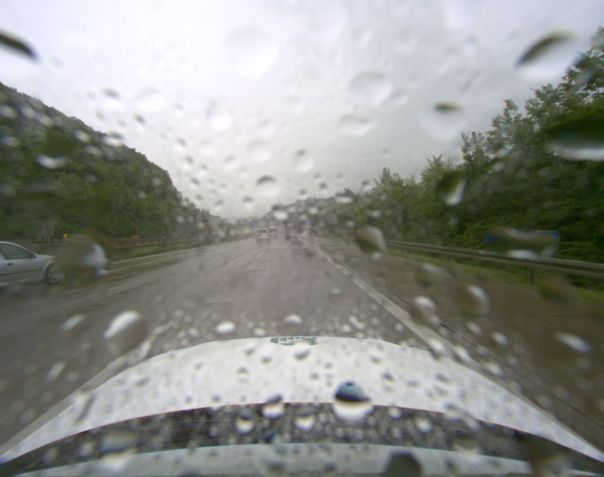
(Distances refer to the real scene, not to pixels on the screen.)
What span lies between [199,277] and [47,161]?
50.6 meters

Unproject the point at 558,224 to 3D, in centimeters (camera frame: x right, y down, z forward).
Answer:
(1078, -59, 1261)

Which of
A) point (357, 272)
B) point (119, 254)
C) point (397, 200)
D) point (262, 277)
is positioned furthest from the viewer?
point (397, 200)

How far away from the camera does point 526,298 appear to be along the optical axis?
6367mm

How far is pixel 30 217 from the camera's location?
38.2m

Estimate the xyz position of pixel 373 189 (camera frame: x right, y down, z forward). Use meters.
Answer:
(10.01, -6.92, 40.98)

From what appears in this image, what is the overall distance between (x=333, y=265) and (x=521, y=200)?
9265 mm

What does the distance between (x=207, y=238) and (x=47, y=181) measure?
2784 cm

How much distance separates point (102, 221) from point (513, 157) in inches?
2557

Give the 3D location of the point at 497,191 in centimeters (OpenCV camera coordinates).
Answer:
(1027, -246, 1557)

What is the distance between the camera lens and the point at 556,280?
10963 mm

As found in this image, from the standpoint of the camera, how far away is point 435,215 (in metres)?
20.5

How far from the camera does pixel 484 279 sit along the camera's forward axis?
8.66m

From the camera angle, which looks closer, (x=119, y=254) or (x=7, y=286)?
(x=7, y=286)

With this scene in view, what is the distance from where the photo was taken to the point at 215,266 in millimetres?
12383

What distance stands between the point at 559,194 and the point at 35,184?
6004 centimetres

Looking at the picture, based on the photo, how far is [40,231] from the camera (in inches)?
1541

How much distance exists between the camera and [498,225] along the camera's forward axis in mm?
15679

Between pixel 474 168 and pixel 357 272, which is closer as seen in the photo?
pixel 357 272

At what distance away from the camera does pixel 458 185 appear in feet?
65.3

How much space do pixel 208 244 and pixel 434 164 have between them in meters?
26.5

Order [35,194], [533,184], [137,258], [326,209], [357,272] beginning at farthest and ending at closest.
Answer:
1. [326,209]
2. [35,194]
3. [137,258]
4. [533,184]
5. [357,272]

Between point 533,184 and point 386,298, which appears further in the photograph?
point 533,184
